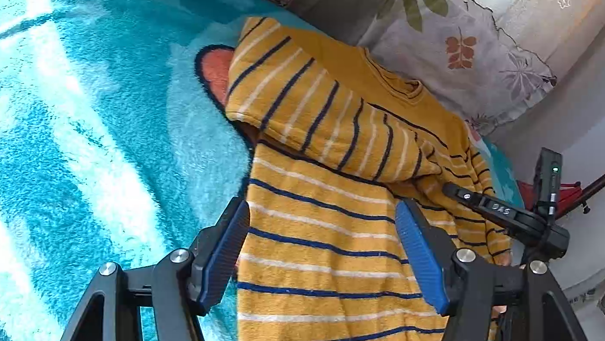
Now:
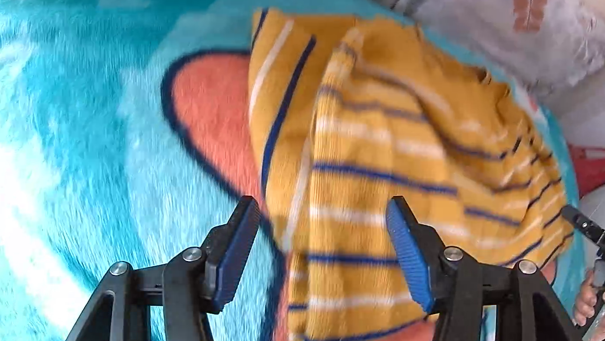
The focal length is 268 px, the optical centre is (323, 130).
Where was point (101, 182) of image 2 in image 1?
[149, 95]
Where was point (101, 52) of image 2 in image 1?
[158, 29]
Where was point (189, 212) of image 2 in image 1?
[202, 123]
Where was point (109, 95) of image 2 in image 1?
[160, 53]
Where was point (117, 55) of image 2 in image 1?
[168, 33]
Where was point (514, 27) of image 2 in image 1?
[449, 65]
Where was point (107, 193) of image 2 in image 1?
[152, 102]
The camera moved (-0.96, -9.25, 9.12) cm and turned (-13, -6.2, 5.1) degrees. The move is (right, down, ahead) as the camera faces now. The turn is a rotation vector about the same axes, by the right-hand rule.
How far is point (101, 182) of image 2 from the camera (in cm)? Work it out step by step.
Same point in image 1: (149, 95)
Lens distortion: too large to triangulate
Depth ≈ 11.0 cm
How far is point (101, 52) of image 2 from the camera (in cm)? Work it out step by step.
Same point in image 1: (158, 29)
Lens distortion: too large to triangulate
Depth ≈ 13.5 cm
